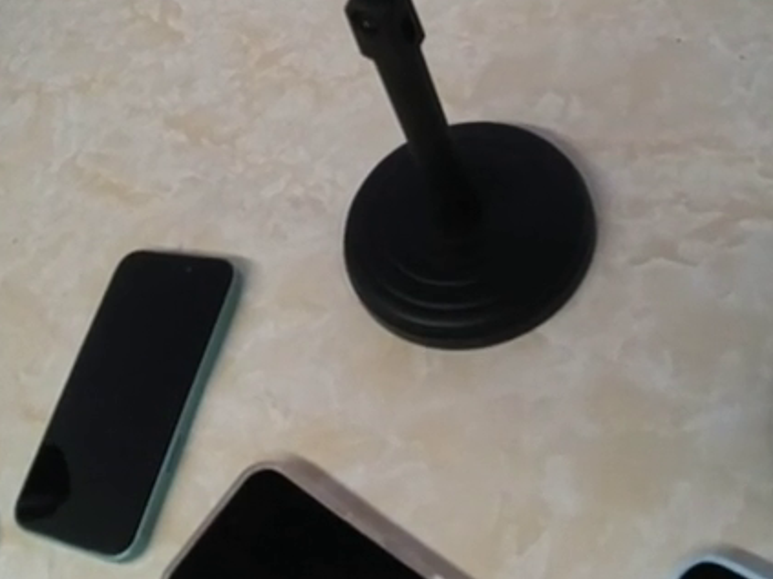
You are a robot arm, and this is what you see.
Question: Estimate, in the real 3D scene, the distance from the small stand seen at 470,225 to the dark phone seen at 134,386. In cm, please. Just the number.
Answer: 16.8

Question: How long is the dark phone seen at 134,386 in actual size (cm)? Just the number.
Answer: 14.3

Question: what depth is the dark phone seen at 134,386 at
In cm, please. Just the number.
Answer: 41.3

